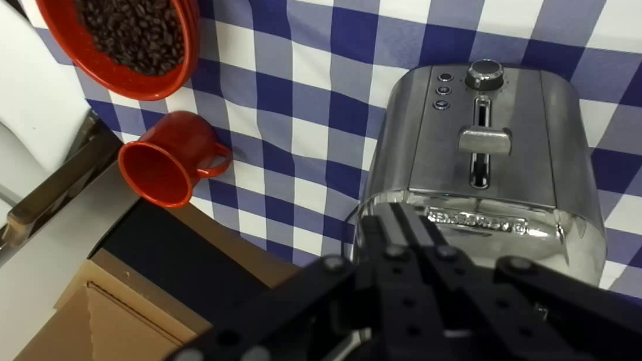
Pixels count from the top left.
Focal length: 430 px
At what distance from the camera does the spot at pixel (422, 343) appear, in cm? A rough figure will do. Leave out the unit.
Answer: 8
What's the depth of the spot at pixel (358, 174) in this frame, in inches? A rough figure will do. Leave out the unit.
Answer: 19
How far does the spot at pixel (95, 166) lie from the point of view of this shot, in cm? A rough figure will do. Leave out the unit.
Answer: 86
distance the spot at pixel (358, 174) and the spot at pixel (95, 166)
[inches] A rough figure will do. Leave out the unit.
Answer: 25
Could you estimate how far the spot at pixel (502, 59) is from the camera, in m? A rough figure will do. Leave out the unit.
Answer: 0.36
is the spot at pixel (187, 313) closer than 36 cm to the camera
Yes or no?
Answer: no
